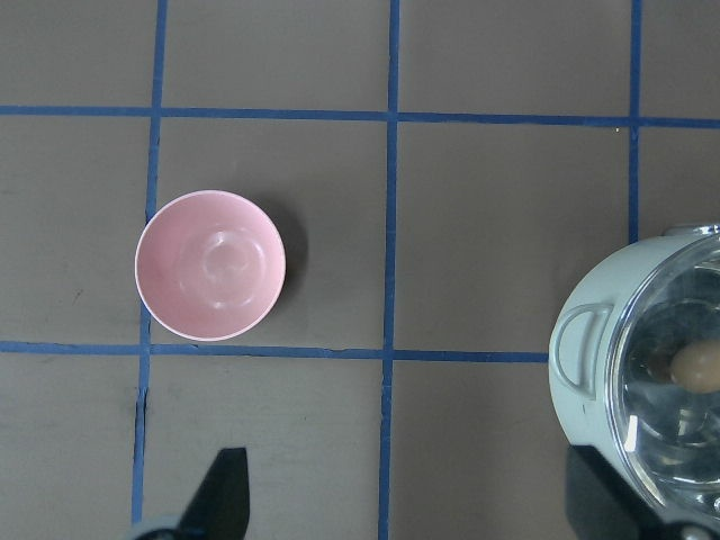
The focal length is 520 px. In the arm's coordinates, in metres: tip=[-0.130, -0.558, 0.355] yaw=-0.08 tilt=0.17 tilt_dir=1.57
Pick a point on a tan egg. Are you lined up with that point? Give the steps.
Tan egg: pixel (695, 362)
Going straight down, the gripper lands at: (381, 354)
Gap right in the image ≈ 0.261 m
Gap up in the image ≈ -0.001 m
Image right, in the arm's axes = (cos(yaw), sin(yaw)) = (cos(-0.08), sin(-0.08)) = (0.997, -0.080)
Image up, in the arm's axes = (-sin(yaw), cos(yaw)) = (0.080, 0.997)
Move = gap right × image right + gap up × image up = 0.261 × (0.997, -0.080) + (-0.001) × (0.080, 0.997) = (0.260, -0.022) m
Target = tip + move = (-0.130, -0.558) + (0.260, -0.022) = (0.130, -0.580) m
Length of the move = √(0.260² + (-0.022)²) = 0.261 m
Lined up (within 0.02 m)? 0.261 ≥ 0.02, so no
